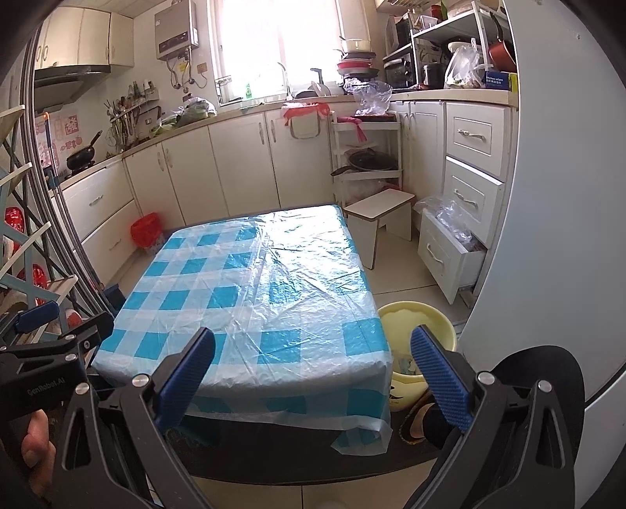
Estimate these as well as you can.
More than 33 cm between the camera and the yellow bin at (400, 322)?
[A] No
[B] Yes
B
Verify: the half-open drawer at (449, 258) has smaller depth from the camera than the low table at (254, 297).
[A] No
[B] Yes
A
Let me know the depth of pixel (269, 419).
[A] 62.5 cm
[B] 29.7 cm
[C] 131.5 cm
B
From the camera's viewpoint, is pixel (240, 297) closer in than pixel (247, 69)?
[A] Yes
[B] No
A
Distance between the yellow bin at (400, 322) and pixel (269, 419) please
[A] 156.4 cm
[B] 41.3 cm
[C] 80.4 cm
B
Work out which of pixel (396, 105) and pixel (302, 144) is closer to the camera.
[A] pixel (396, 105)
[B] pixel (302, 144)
A
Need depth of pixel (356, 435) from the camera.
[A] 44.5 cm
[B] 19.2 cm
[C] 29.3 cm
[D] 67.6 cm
C
